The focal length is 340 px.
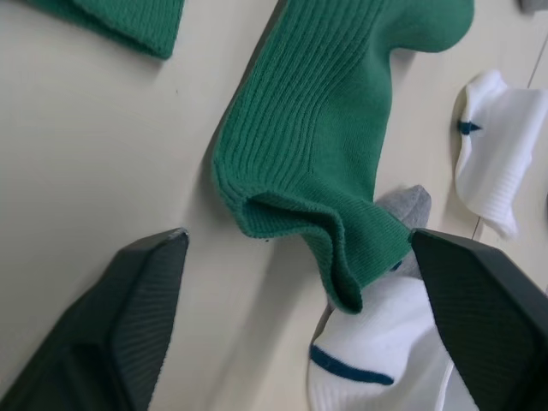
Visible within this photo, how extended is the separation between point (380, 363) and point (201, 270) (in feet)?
0.300

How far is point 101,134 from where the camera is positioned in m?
0.081

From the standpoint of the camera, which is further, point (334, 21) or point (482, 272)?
point (334, 21)

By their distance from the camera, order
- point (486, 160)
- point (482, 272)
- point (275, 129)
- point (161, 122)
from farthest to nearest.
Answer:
point (486, 160) → point (275, 129) → point (161, 122) → point (482, 272)

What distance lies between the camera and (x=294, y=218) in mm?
112

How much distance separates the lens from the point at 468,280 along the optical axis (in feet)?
0.244

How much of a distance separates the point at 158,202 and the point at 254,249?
0.039 m

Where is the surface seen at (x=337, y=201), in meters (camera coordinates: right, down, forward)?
(0.025, -0.001, 0.128)

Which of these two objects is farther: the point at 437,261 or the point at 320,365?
the point at 320,365

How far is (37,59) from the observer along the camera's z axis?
0.229 ft

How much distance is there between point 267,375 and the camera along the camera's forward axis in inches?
5.32

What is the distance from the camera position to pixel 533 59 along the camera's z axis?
0.304m

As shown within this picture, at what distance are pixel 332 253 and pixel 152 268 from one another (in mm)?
65

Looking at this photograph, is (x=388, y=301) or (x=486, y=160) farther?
(x=486, y=160)

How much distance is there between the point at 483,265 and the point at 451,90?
0.173 metres

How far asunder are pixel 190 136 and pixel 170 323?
0.168 feet

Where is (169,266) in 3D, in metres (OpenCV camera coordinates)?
(-0.026, 0.016, 0.086)

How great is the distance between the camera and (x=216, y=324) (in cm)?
11.3

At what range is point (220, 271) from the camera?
110 millimetres

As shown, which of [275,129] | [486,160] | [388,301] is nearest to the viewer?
[275,129]

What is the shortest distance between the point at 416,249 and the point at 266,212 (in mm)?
48

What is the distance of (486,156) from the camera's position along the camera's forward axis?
0.220 metres

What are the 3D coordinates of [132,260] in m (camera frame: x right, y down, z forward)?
(-0.032, 0.013, 0.076)
